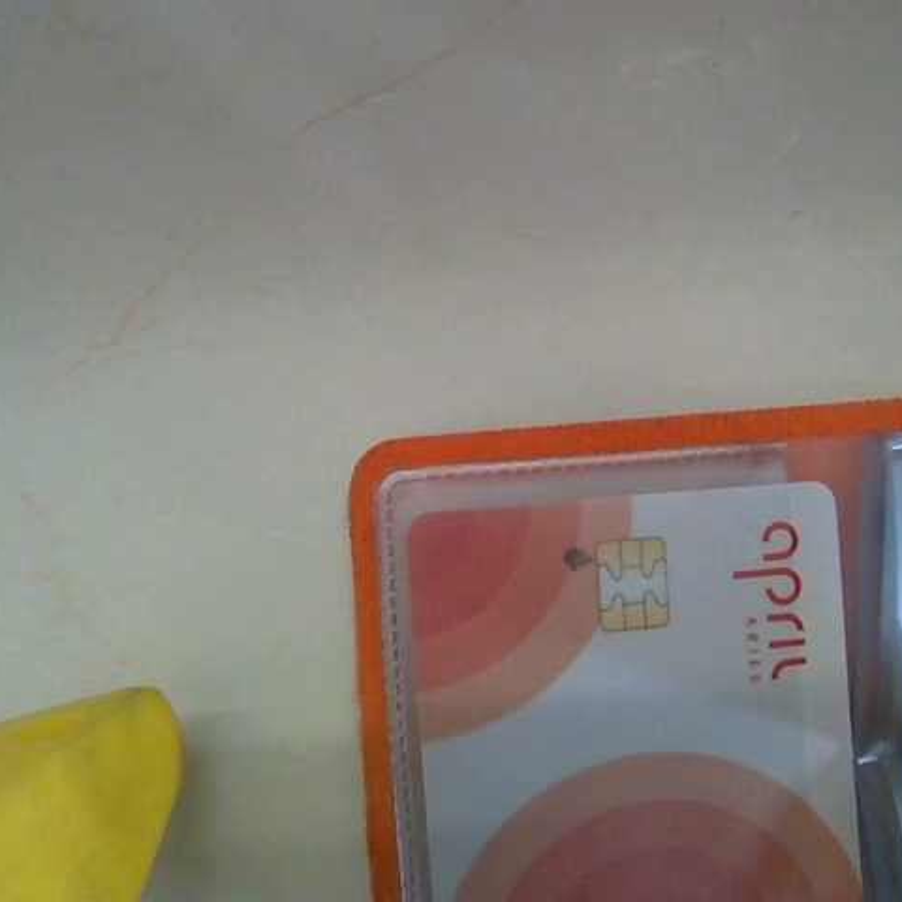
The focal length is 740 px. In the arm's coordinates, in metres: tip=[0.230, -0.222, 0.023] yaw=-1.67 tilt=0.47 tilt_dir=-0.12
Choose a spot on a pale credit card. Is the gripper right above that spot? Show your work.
Pale credit card: at (626, 715)
Going straight down, the gripper lands at: (544, 705)
Gap right in the image ≈ 0.011 m
Gap up in the image ≈ -0.002 m
Image right, in the arm's axes = (cos(yaw), sin(yaw)) = (cos(-1.67), sin(-1.67)) = (-0.099, -0.995)
Image up, in the arm's axes = (-sin(yaw), cos(yaw)) = (0.995, -0.099)
Move = gap right × image right + gap up × image up = 0.011 × (-0.099, -0.995) + (-0.002) × (0.995, -0.099) = (-0.003, -0.011) m
Goal = tip + move = (0.230, -0.222) + (-0.003, -0.011) = (0.227, -0.233) m
Distance to move = √((-0.003)² + (-0.011)²) = 0.011 m
Lined up (within 0.02 m)? 0.011 < 0.02, so yes
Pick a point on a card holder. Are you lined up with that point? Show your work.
Card holder: at (373, 622)
Going straight down, the gripper lands at: (544, 705)
Gap right in the image ≈ -0.023 m
Gap up in the image ≈ 0.011 m
Image right, in the arm's axes = (cos(yaw), sin(yaw)) = (cos(-1.67), sin(-1.67)) = (-0.099, -0.995)
Image up, in the arm's axes = (-sin(yaw), cos(yaw)) = (0.995, -0.099)
Move = gap right × image right + gap up × image up = -0.023 × (-0.099, -0.995) + 0.011 × (0.995, -0.099) = (0.013, 0.022) m
Goal = tip + move = (0.230, -0.222) + (0.013, 0.022) = (0.243, -0.200) m
Distance to move = √(0.013² + 0.022²) = 0.026 m
Lined up (within 0.02 m)? 0.026 ≥ 0.02, so no
